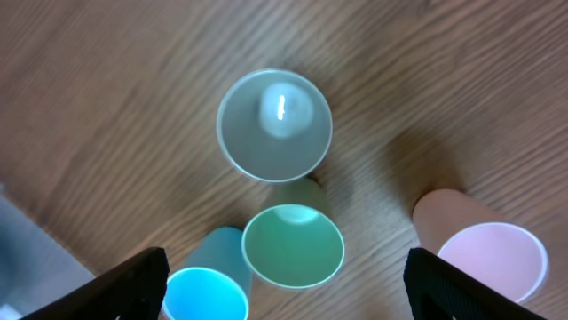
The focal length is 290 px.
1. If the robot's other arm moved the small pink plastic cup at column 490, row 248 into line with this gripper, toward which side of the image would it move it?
left
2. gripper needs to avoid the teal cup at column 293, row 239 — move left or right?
left
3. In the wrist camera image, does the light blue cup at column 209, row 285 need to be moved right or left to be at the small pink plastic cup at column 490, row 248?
right
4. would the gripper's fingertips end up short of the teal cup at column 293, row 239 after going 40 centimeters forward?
no
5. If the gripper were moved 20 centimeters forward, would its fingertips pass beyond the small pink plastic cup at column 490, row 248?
yes
